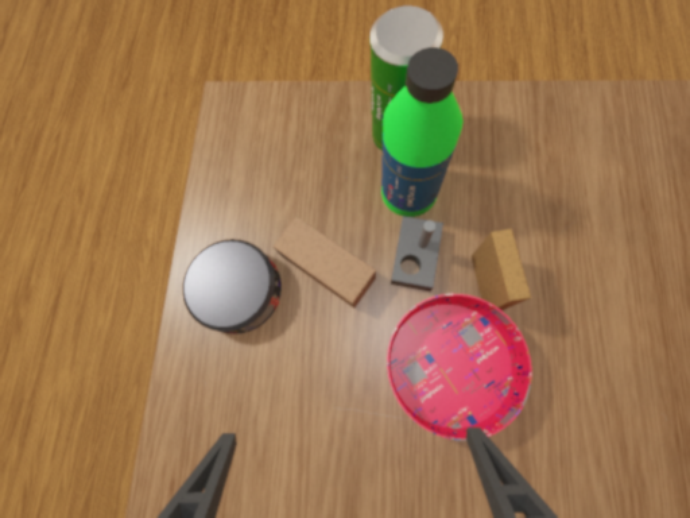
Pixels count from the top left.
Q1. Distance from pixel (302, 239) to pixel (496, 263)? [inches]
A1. 7

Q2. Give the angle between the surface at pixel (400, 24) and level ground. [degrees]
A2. 0

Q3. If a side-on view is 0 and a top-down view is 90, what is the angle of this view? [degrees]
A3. 74

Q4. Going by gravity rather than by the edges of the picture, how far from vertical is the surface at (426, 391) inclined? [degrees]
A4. 90

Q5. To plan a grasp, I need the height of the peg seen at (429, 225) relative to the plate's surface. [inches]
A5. 2

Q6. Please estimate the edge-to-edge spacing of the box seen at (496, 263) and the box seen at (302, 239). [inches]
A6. 4

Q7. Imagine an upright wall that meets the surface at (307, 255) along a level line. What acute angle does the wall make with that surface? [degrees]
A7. 90

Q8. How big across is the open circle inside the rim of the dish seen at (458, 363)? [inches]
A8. 4

